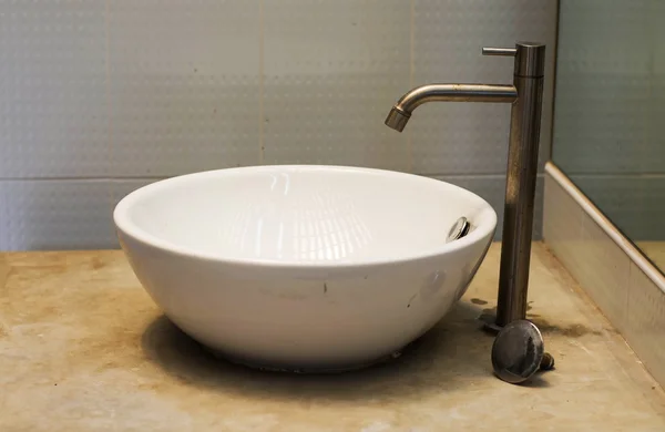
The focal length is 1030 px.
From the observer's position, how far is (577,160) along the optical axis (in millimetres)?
1531

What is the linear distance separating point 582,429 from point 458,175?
0.67 meters

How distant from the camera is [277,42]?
157cm

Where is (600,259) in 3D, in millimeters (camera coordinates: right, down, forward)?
(360, 59, 1378)

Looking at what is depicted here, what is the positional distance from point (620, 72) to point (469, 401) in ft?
1.79

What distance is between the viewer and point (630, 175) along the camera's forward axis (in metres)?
1.33

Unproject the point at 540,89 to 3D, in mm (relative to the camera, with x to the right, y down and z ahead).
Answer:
(247, -151, 1221)

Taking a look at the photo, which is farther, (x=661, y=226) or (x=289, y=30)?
(x=289, y=30)

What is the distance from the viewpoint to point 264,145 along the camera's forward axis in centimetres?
161

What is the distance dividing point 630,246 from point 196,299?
1.82 feet

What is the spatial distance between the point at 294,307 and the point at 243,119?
0.61 m

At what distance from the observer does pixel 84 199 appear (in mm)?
1608

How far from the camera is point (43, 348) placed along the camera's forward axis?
4.00ft

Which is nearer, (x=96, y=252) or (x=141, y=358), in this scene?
(x=141, y=358)

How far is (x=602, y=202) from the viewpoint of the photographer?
4.67ft

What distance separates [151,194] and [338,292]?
1.13 ft

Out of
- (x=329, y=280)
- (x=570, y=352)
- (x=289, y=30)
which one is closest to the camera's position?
(x=329, y=280)

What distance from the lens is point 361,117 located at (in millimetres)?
1606

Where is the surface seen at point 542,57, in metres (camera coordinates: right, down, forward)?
(0.25, -0.19, 1.21)

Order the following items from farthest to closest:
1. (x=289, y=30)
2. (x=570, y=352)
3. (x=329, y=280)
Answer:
(x=289, y=30)
(x=570, y=352)
(x=329, y=280)

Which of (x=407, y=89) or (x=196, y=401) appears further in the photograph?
(x=407, y=89)

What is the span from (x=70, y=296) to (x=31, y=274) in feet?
0.38

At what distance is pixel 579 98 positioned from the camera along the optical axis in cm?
153
